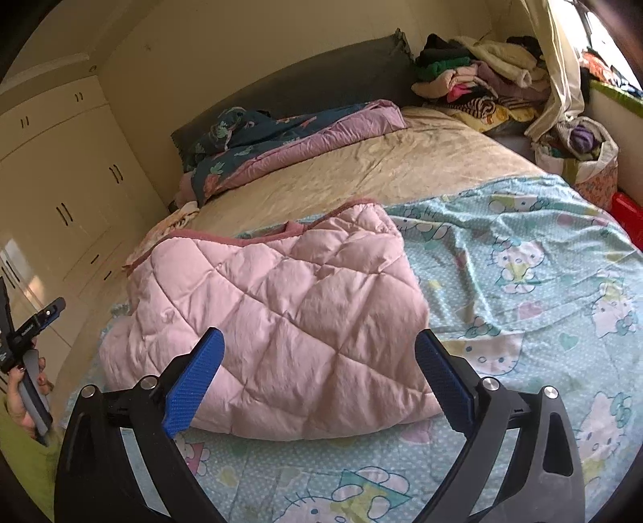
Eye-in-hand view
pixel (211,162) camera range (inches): 50.0
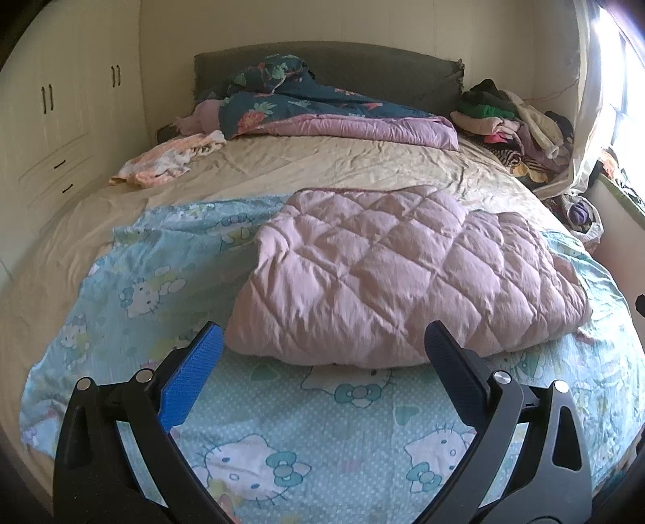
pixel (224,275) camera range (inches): 14.5
